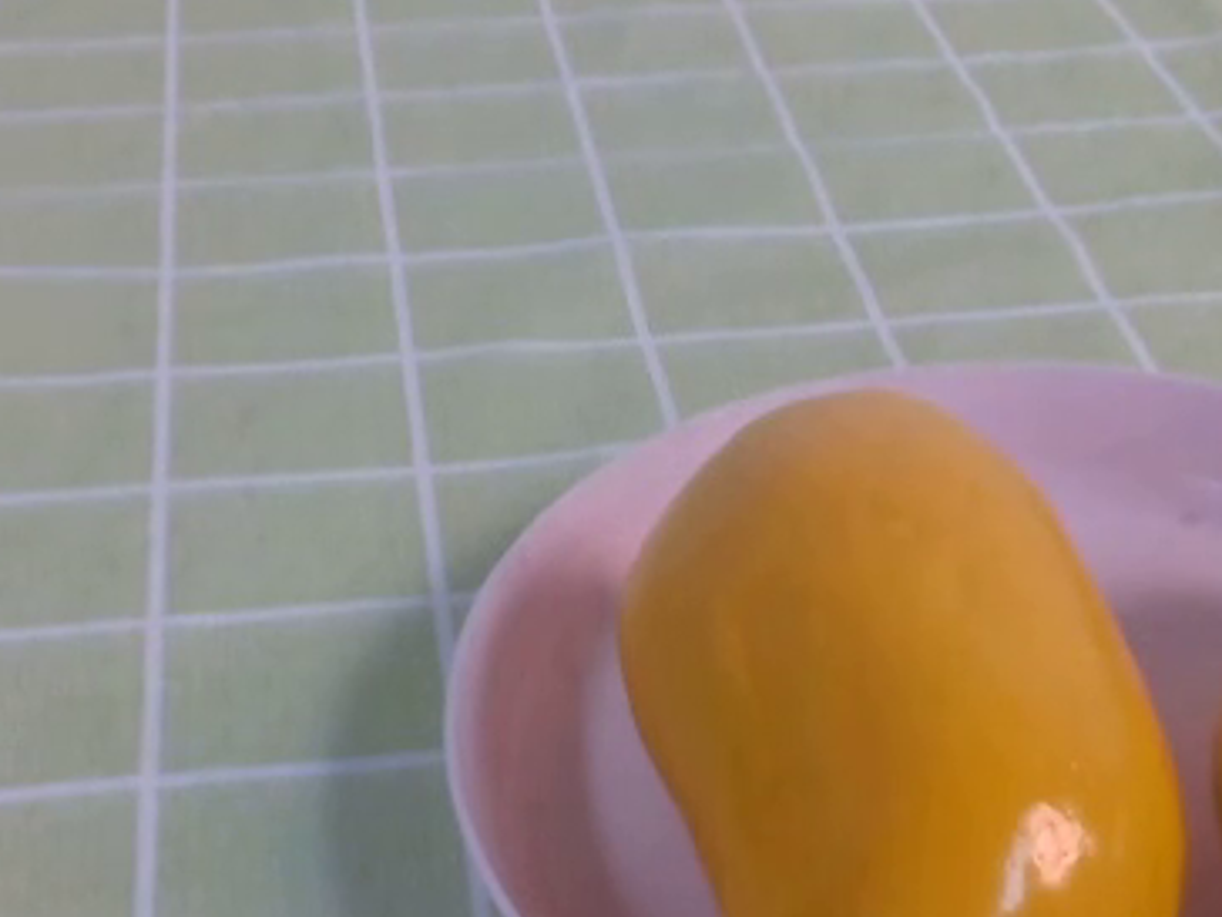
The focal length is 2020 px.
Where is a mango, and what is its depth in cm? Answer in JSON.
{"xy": [891, 696], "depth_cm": 23.8}
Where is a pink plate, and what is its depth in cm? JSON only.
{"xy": [1186, 485], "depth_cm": 35.7}
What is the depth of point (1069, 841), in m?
0.229
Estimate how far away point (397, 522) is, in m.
0.365
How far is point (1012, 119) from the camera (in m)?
0.485
